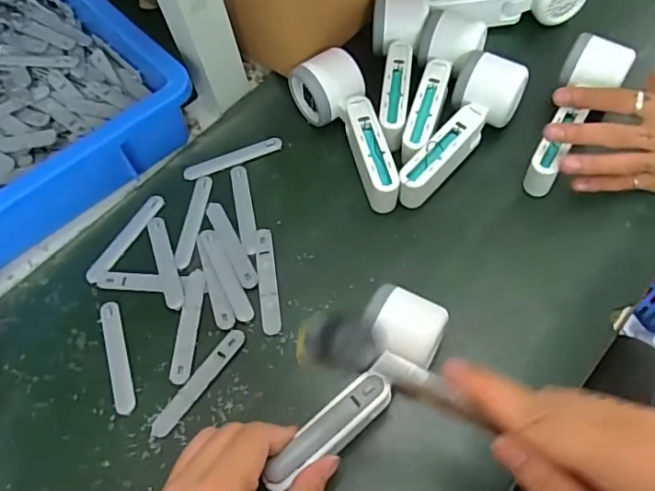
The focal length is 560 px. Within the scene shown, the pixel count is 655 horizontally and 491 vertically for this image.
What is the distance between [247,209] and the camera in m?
0.508

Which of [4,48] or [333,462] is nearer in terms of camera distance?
[333,462]

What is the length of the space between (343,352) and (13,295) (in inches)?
11.36

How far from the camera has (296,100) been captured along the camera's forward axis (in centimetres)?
54.6

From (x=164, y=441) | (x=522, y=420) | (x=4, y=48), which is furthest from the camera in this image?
(x=4, y=48)

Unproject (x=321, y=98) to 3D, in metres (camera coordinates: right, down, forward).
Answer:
(-0.005, -0.134, 0.511)

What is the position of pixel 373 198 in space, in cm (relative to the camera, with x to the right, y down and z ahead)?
(4.2, -4.2, 49.8)

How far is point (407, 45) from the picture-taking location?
21.04 inches

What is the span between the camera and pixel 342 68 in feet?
1.689

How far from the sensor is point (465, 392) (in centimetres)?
26.3

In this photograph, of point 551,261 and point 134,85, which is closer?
point 551,261

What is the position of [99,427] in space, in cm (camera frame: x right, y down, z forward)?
(-17.3, 13.9, 43.1)

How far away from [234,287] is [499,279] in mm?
219

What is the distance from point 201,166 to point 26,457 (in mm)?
279

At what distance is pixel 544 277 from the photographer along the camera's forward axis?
17.56 inches

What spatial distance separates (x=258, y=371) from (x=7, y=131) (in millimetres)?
343

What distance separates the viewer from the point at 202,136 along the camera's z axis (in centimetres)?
55.4

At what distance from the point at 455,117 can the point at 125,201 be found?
0.309m

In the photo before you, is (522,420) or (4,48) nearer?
(522,420)

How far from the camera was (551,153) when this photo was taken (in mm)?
468

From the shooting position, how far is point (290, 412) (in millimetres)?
423

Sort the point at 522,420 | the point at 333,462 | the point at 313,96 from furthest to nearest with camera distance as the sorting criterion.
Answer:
the point at 313,96 → the point at 333,462 → the point at 522,420

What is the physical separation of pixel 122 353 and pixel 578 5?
1.825 ft
